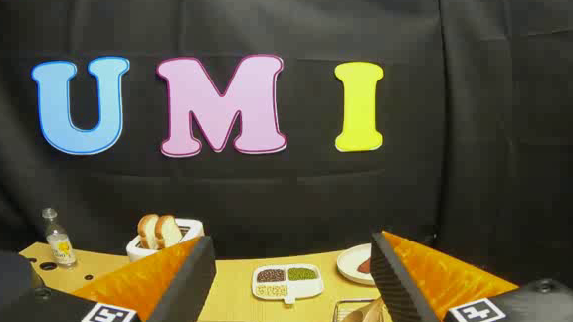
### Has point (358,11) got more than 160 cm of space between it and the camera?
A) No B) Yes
A)

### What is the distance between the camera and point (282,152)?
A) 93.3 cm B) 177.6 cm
A)

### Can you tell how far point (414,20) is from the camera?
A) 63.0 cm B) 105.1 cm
B)

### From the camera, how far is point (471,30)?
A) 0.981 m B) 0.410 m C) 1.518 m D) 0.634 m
A)

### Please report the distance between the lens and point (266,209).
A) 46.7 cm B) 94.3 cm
B)

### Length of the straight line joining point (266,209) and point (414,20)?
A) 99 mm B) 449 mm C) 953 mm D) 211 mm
C)

